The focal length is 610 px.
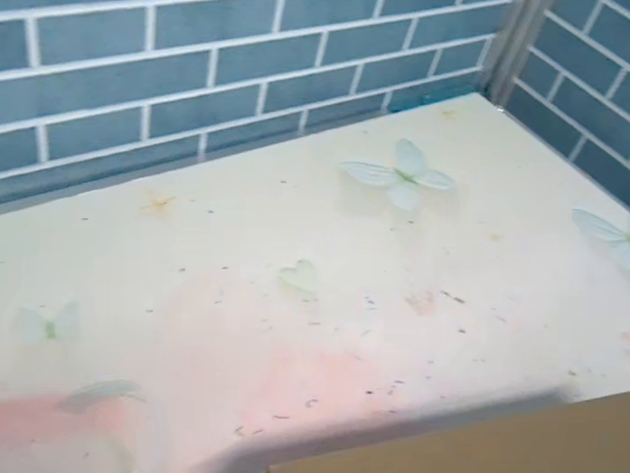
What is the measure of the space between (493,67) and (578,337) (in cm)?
42.1

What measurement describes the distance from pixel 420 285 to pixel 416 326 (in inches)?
1.79

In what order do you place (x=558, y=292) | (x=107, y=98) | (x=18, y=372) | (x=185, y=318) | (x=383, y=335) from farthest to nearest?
(x=558, y=292)
(x=107, y=98)
(x=383, y=335)
(x=185, y=318)
(x=18, y=372)

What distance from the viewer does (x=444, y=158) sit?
0.673 m

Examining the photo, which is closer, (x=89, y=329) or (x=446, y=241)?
(x=89, y=329)

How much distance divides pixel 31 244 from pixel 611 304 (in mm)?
501

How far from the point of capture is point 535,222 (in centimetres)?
63.0

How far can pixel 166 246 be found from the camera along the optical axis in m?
0.483

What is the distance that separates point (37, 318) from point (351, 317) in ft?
0.759

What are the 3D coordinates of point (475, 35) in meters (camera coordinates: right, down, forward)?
(0.192, -0.223, 0.786)

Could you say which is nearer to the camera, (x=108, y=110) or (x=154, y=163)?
(x=108, y=110)

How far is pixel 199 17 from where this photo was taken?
51.8cm

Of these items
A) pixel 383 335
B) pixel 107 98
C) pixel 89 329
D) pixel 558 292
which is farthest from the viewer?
pixel 558 292

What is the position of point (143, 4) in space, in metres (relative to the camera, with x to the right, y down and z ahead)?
(-0.135, -0.164, 0.478)

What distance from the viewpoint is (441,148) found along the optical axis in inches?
26.91

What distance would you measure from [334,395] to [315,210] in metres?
0.187

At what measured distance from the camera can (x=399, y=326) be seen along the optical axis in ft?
1.586

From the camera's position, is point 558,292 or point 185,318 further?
point 558,292

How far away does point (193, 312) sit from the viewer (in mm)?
443

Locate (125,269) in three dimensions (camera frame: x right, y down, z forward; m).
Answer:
(-0.148, 0.026, 0.457)

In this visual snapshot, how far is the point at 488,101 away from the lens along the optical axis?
2.787ft

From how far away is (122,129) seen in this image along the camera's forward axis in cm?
53.8

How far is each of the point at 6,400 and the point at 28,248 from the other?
126mm
